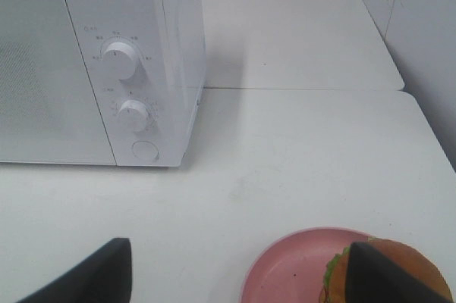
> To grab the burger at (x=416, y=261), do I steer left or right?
Right, that's it.
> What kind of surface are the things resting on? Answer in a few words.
A plain white surface
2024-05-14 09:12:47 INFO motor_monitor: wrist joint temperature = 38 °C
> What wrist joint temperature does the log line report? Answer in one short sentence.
The wrist joint temperature is 38 °C.
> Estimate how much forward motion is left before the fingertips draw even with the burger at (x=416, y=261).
165 millimeters ahead.
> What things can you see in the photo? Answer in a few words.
Microwave, pink plate, burger, gripper fingers
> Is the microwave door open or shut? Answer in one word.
Shut
